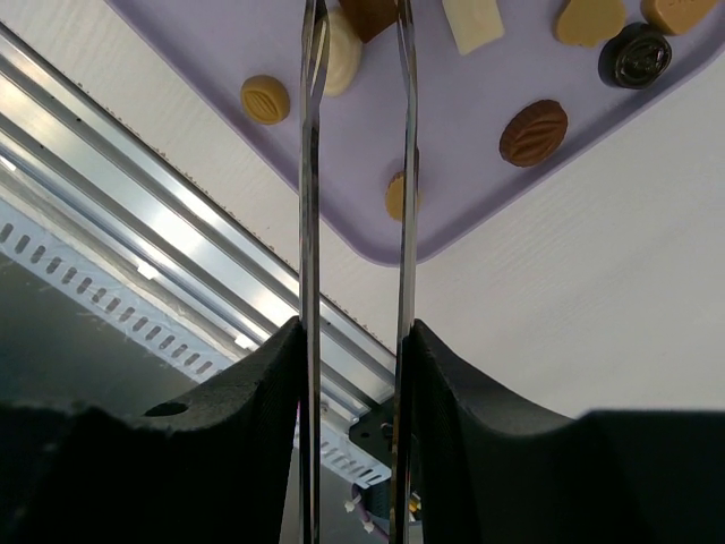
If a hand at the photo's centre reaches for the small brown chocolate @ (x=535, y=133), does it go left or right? Right.
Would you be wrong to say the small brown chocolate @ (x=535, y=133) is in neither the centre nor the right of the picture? Yes.
